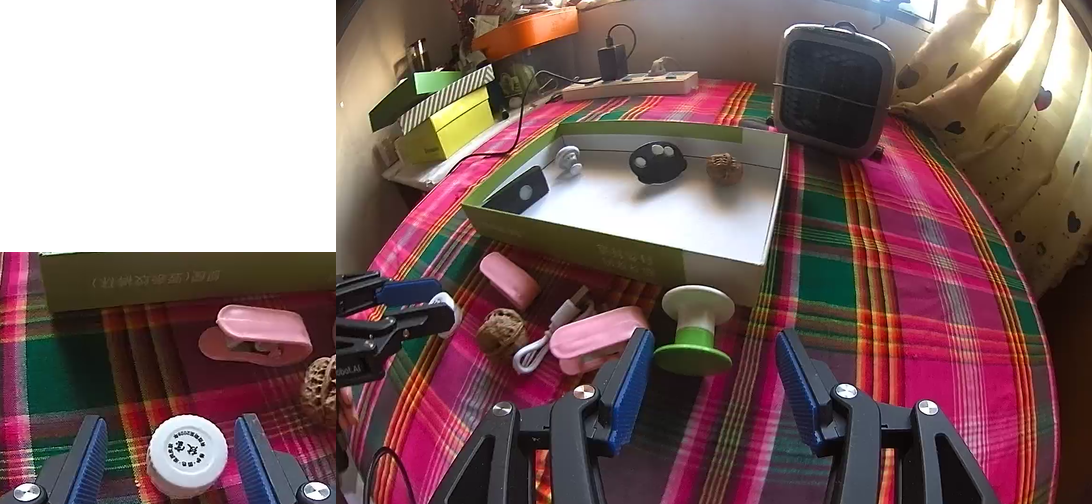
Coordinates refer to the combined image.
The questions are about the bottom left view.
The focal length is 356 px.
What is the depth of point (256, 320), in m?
0.146
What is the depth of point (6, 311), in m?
0.159
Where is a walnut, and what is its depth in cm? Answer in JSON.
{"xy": [333, 386], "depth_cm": 13.3}
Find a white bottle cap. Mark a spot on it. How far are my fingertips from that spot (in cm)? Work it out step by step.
Where the fingertips would meet: pixel (169, 426), depth: about 13.1 cm
White bottle cap: pixel (187, 456), depth: about 11.2 cm
Forward = object depth - fingertip depth = 11.2 - 13.1 = -1.9 cm
Right of the fingertips: about 0.6 cm
Down from the fingertips: about 0.6 cm
Straight-line distance = sqrt(forward^2 + right^2 + down^2) = sqrt((-1.9)^2 + 0.6^2 + 0.6^2) = 2.1 cm
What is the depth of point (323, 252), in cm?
16.6
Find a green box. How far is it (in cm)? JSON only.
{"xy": [216, 279], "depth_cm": 16.7}
